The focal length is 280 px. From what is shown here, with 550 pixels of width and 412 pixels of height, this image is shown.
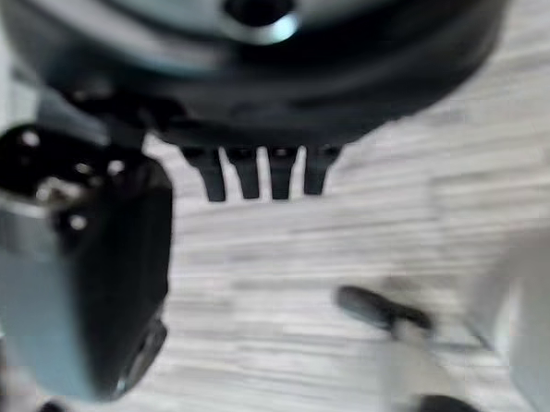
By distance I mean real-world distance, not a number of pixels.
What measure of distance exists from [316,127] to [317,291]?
614 mm

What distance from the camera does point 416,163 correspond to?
1.866 feet

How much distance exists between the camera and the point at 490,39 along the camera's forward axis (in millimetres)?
58

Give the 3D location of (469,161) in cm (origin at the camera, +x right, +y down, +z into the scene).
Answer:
(36.7, -8.4, 53.4)

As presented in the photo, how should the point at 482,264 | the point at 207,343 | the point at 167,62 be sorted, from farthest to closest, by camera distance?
the point at 207,343 → the point at 482,264 → the point at 167,62

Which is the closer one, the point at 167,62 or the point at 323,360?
the point at 167,62

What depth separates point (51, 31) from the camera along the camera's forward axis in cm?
4.1

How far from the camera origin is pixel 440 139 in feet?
1.823

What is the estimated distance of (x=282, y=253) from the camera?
67.7 centimetres

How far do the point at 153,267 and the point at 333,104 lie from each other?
0.052 m

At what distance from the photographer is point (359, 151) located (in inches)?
24.21

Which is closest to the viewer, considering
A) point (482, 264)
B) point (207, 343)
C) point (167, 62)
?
point (167, 62)

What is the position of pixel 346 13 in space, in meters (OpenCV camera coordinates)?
(0.011, -0.029, 0.042)

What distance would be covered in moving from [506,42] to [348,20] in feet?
2.288

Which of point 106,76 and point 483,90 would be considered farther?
point 483,90

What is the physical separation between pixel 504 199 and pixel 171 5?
63.5 cm

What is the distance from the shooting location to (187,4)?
40 millimetres

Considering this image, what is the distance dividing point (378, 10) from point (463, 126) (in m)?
0.621

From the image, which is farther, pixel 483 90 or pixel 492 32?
pixel 483 90

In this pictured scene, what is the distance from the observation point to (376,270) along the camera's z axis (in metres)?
0.584

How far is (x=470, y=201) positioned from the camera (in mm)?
528

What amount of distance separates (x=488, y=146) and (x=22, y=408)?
1.703 metres

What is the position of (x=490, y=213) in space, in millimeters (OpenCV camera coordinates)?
(393, 15, 514)
